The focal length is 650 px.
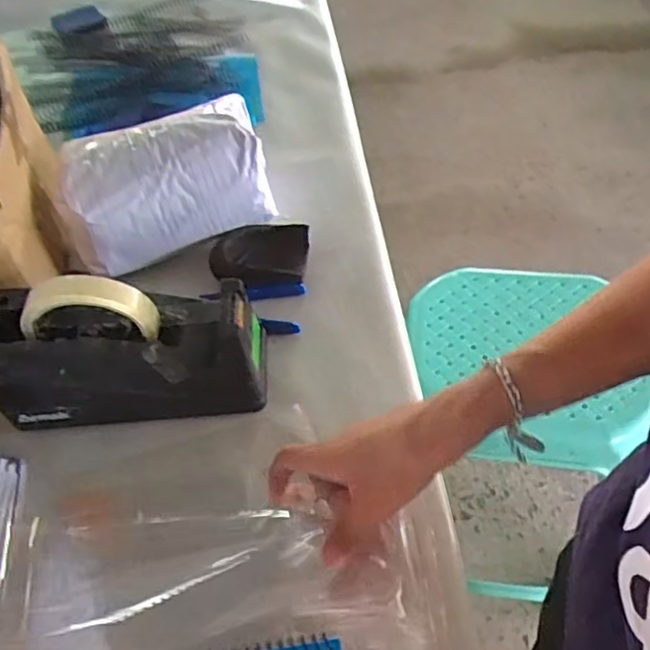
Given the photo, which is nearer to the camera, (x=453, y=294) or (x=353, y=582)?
(x=353, y=582)

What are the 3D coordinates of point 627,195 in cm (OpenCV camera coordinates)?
(71.9, -30.7, 155.5)

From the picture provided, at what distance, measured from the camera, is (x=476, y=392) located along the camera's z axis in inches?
14.41

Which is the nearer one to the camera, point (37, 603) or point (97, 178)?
point (37, 603)

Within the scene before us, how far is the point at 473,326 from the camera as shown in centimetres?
85.5

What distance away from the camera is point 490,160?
182.5cm

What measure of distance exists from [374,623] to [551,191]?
1.57 metres

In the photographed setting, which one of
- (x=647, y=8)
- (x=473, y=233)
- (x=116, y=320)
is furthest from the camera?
(x=647, y=8)

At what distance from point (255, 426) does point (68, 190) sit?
248 millimetres

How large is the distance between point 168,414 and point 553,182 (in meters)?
1.54

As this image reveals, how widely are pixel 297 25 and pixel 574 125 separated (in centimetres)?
125.9

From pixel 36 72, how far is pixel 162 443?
54.5cm

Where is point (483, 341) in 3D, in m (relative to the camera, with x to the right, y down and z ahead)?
(0.202, 0.021, 0.839)

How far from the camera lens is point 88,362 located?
18.28 inches

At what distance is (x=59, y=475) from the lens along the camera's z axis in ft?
1.62

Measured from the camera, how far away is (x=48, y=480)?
19.36 inches

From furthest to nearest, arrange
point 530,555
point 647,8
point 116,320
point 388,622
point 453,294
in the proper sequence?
point 647,8, point 530,555, point 453,294, point 116,320, point 388,622

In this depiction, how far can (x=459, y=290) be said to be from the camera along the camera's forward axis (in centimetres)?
89.3

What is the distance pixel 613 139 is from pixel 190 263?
5.112 feet

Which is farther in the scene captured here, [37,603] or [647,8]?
[647,8]

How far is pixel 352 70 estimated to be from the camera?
6.613ft

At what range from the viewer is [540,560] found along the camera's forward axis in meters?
1.21

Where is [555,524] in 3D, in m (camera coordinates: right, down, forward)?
(0.436, 0.378, 1.240)
